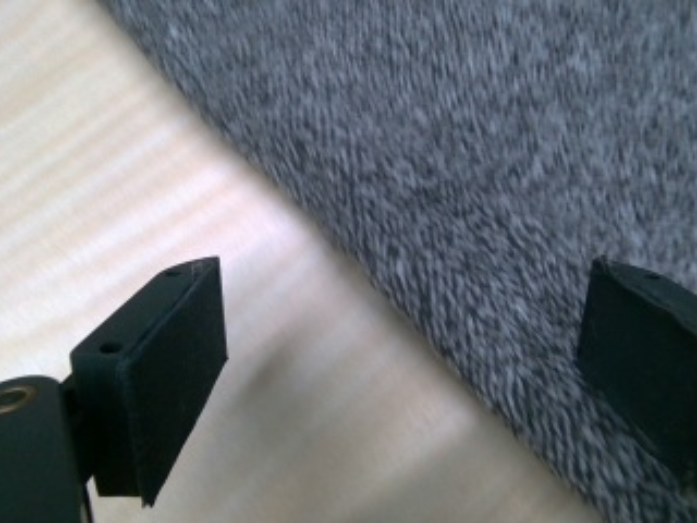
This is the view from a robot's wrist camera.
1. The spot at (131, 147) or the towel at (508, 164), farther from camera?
the spot at (131, 147)
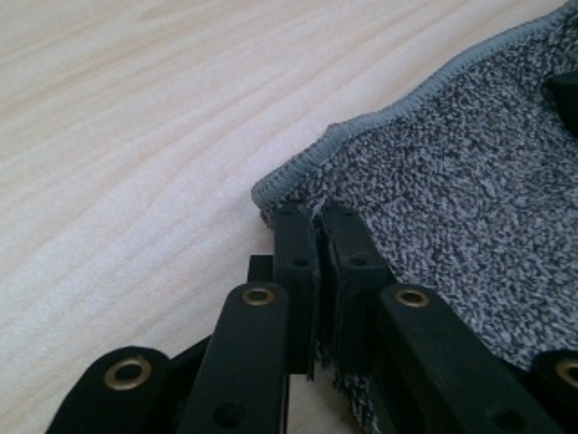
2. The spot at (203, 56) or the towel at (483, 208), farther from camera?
the spot at (203, 56)
